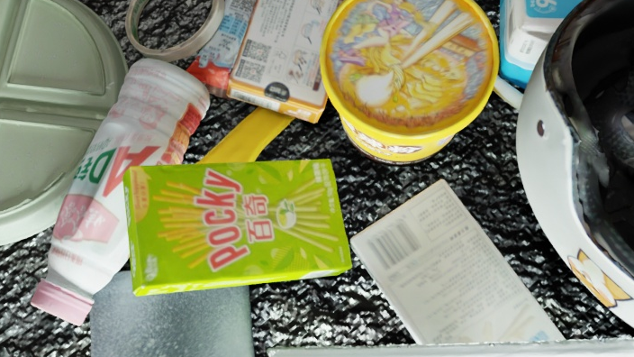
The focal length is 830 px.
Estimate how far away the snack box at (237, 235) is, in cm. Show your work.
Endpoints: (128, 232), (341, 212)
Actual span ≈ 15.2 cm
Apparent span = √((341 - 128)² + (232 - 212)²) = 214 px
Depth = focal length × actual span / apparent span = 830 × 15.2 / 214 = 59.0 cm
